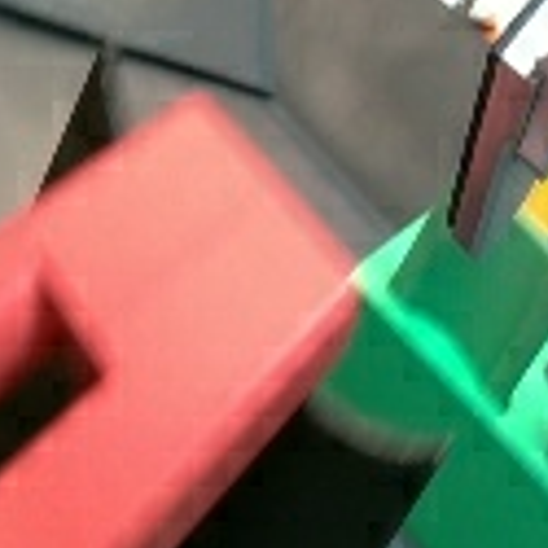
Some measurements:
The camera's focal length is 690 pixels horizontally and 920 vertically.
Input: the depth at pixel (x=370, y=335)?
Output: 28 cm.
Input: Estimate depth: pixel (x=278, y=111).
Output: 62 cm.
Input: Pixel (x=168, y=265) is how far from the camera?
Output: 14 cm.
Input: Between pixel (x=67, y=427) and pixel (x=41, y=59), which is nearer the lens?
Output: Pixel (x=67, y=427).
